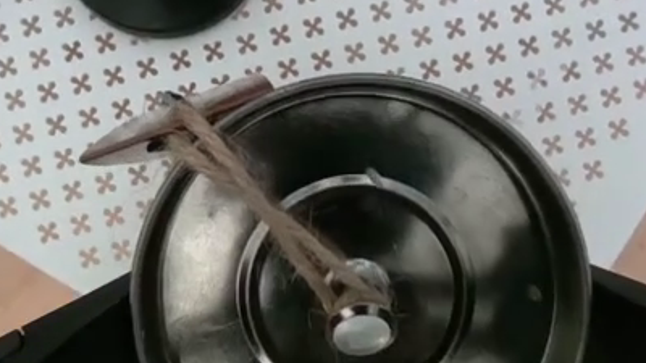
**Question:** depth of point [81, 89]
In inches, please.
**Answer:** Its depth is about 6.8 inches.

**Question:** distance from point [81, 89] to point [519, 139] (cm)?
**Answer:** Close to 14.2 centimeters.

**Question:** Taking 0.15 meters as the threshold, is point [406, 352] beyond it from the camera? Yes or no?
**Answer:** No

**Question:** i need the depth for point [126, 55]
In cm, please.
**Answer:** Somewhere near 17.2 centimeters.

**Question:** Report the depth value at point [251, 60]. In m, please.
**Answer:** I'd say 0.175 meters.

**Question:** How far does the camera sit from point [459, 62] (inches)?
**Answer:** 7.1 inches from the camera.

